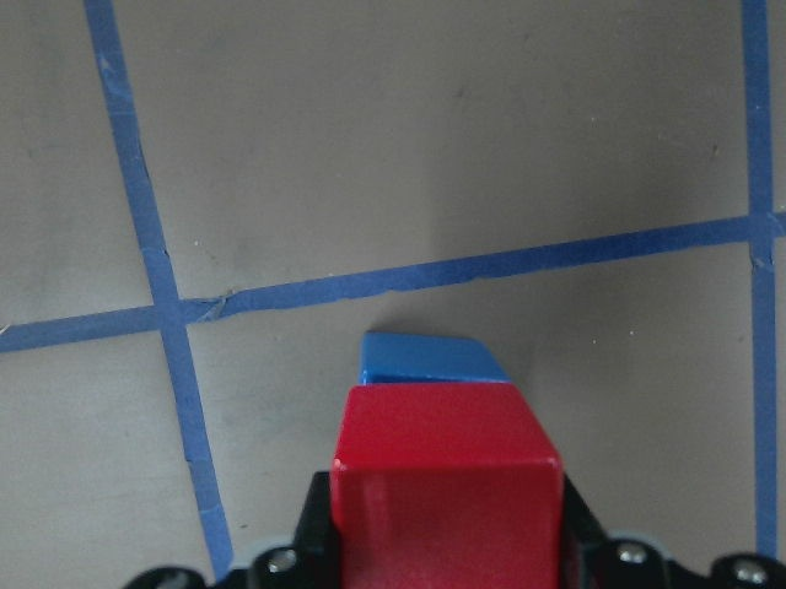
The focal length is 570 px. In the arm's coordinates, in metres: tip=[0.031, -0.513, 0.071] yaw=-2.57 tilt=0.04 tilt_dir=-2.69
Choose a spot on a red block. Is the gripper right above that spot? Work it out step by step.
Red block: at (446, 475)
Where the gripper would land: (437, 500)
Error right in the image ≈ -0.002 m
Error up in the image ≈ 0.021 m
Image right, in the arm's axes = (cos(yaw), sin(yaw)) = (cos(-2.57), sin(-2.57)) = (-0.841, -0.541)
Image up, in the arm's axes = (-sin(yaw), cos(yaw)) = (0.541, -0.841)
Move = error right × image right + error up × image up = -0.002 × (-0.841, -0.541) + 0.021 × (0.541, -0.841) = (0.013, -0.017) m
Goal = tip + move = (0.031, -0.513) + (0.013, -0.017) = (0.044, -0.530) m
Length of the move = √(0.013² + (-0.017)²) = 0.021 m
Lined up (within 0.02 m)? 0.021 ≥ 0.02, so no
